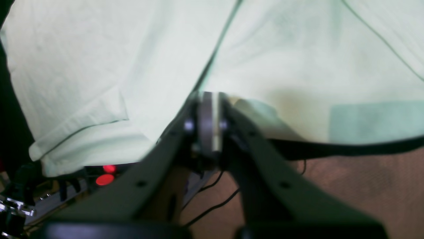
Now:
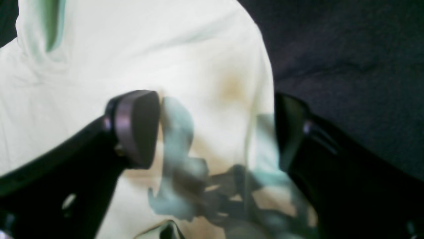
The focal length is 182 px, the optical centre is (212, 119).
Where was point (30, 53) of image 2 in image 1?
out of view
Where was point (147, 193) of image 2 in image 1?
out of view
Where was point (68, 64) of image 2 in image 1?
out of view
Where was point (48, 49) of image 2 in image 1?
out of view
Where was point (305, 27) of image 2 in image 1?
out of view
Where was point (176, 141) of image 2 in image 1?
out of view
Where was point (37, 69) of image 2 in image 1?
out of view
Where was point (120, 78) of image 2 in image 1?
out of view
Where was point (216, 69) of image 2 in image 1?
out of view
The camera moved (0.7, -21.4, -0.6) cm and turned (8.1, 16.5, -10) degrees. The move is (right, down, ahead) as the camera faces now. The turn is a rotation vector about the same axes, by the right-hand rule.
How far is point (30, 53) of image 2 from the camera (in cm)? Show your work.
In image 1: out of view, so can't triangulate
Estimated depth ≈ 13.9 cm
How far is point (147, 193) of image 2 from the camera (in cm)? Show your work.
In image 1: out of view, so can't triangulate
Estimated depth ≈ 12.5 cm
